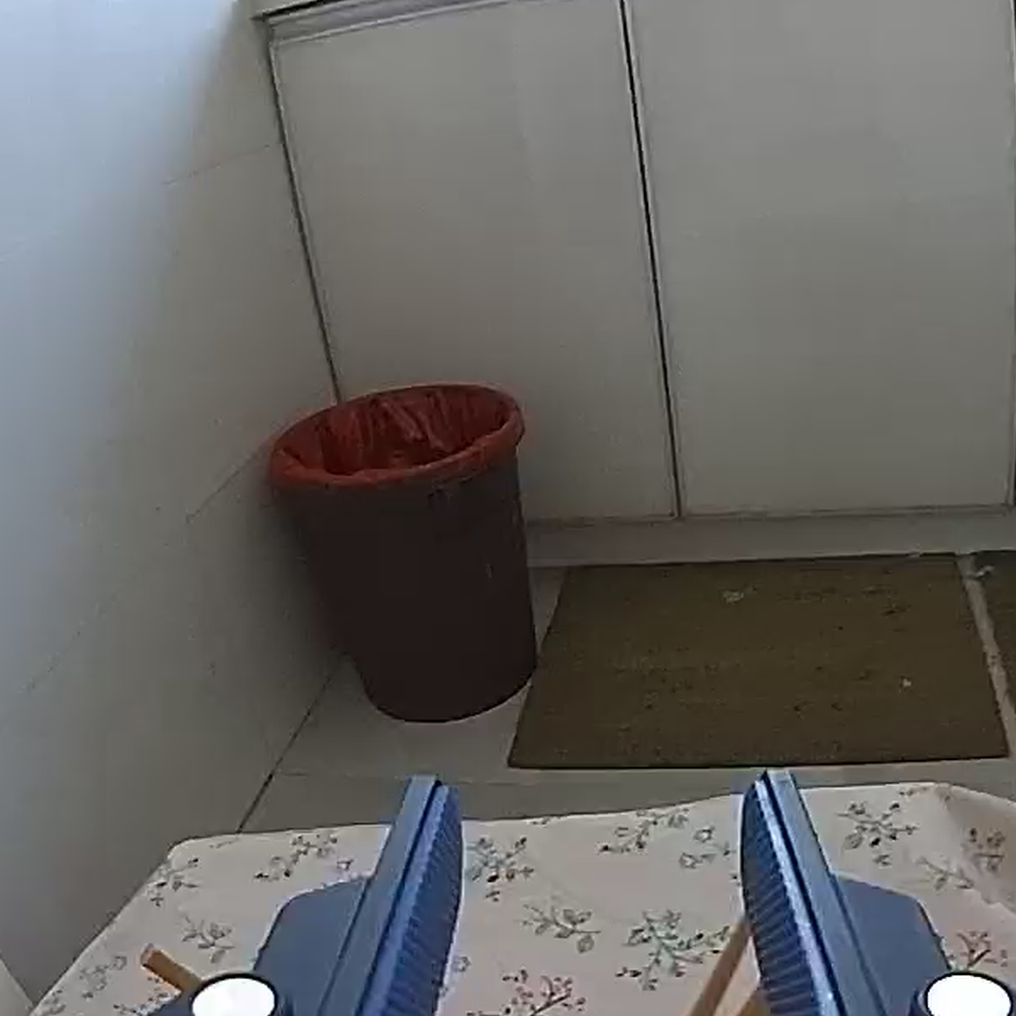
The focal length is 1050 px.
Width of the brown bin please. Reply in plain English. The brown bin has a width of 235 mm.
